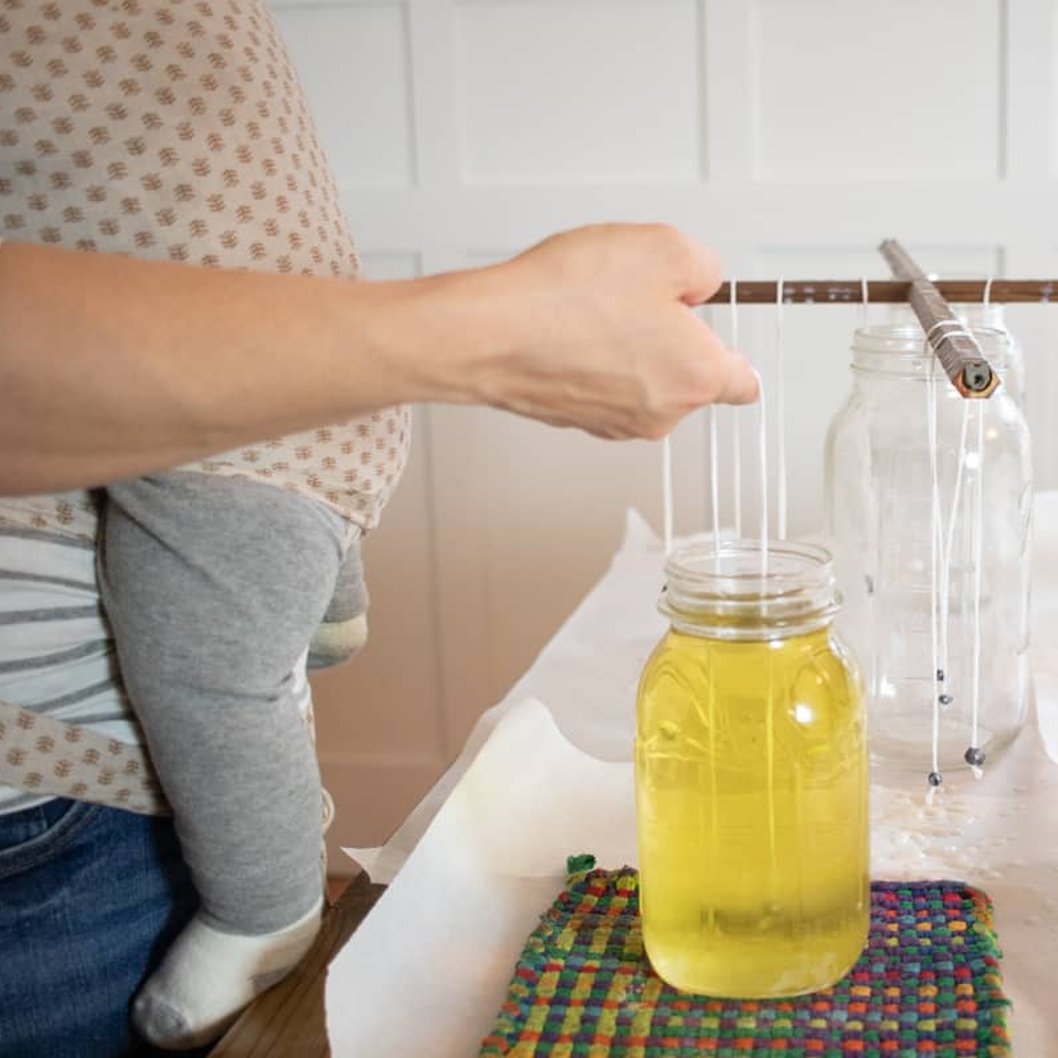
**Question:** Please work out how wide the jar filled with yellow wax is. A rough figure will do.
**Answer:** About 9 cm.

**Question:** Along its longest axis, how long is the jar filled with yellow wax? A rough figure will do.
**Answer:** About 18 cm.

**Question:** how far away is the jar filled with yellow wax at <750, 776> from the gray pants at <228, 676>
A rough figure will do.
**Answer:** About 25 cm.

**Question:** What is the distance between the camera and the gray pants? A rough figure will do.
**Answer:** About 97 cm.

